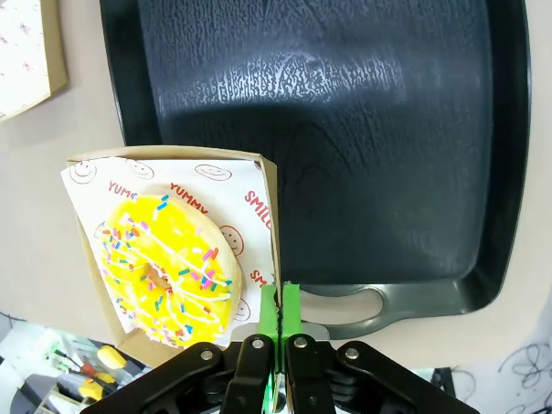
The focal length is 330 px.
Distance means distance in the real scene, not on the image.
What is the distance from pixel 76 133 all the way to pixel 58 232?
12.9 centimetres

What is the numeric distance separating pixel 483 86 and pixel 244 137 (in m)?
0.17

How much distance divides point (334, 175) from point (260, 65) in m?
0.09

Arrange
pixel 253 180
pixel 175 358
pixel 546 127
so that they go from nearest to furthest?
pixel 175 358, pixel 253 180, pixel 546 127

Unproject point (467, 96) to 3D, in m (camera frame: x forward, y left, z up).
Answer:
(0.192, -0.131, 0.076)

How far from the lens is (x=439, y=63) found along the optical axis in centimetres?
18.8

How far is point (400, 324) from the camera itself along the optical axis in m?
0.29

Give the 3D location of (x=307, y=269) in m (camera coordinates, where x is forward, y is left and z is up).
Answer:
(0.274, -0.026, -0.052)

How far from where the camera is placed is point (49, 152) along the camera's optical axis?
28.0 centimetres

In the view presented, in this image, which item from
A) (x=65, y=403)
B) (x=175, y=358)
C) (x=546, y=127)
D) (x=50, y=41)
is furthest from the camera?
(x=65, y=403)

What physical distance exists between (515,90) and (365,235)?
0.16 meters

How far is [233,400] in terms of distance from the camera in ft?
0.24

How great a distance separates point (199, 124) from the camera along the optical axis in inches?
9.33

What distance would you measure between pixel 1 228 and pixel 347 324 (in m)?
0.46

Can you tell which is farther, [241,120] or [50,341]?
[50,341]

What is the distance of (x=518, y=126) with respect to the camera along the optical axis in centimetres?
17.5

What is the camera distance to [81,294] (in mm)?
362

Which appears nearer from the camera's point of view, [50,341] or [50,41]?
[50,41]

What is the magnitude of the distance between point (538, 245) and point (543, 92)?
13.4cm

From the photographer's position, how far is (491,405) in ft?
4.97

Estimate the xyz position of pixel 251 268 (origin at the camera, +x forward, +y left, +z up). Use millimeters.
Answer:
(156, 12, -29)

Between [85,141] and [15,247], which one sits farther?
[15,247]

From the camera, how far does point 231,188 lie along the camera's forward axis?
0.14 m
